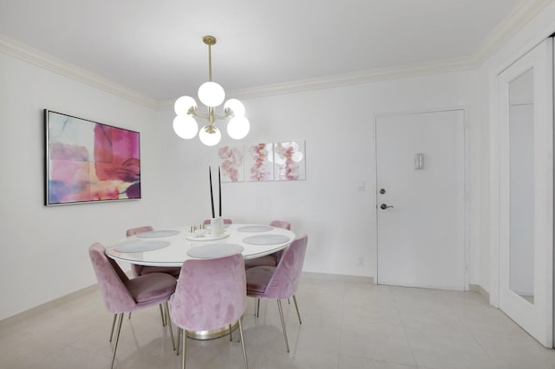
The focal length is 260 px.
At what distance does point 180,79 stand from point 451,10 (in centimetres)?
273

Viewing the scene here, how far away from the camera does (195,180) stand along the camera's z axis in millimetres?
3726

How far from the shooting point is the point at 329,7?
6.17 ft

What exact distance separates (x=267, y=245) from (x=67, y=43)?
249 centimetres

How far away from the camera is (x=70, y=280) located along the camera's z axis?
2649 mm

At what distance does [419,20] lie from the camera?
206 centimetres

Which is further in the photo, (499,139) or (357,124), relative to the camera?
(357,124)

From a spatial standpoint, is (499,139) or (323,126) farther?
(323,126)

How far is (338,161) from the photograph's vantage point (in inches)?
122

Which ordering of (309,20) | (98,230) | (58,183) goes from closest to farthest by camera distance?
1. (309,20)
2. (58,183)
3. (98,230)

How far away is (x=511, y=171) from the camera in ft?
7.07

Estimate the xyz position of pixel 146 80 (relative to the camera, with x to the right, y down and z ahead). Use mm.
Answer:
(-1595, -1258, 3108)

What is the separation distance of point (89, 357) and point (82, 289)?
133 cm

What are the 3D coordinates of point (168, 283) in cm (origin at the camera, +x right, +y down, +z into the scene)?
(-78, 71, 183)

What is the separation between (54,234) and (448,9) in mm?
3971

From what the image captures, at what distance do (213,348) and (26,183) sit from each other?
2219 millimetres

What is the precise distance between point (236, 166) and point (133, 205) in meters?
1.48

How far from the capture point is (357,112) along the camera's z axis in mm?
3043

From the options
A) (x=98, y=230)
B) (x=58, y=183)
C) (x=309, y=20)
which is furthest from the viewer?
(x=98, y=230)

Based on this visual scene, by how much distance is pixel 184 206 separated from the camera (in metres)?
3.77

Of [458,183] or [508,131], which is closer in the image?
[508,131]

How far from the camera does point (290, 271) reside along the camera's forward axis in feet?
5.84

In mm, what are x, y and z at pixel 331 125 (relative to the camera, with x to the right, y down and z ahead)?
(653, -719, 3131)
